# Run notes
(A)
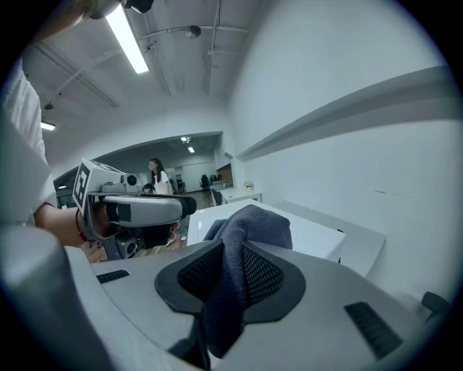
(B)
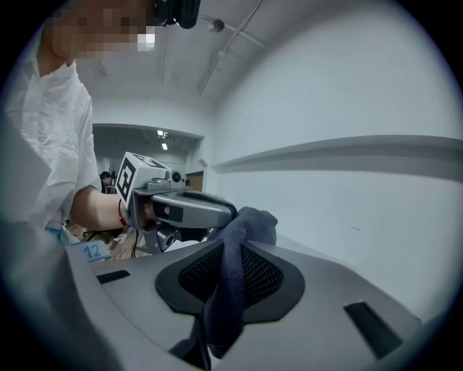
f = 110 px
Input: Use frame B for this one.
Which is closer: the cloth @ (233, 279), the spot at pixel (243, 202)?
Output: cloth @ (233, 279)
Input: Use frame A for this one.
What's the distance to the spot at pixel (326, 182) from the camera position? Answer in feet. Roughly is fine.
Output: 2
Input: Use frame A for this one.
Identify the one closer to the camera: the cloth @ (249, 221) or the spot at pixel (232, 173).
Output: cloth @ (249, 221)
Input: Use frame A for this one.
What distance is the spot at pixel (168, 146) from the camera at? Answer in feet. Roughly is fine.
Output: 16
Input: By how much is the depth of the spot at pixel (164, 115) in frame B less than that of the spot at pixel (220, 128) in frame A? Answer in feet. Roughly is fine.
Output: 2
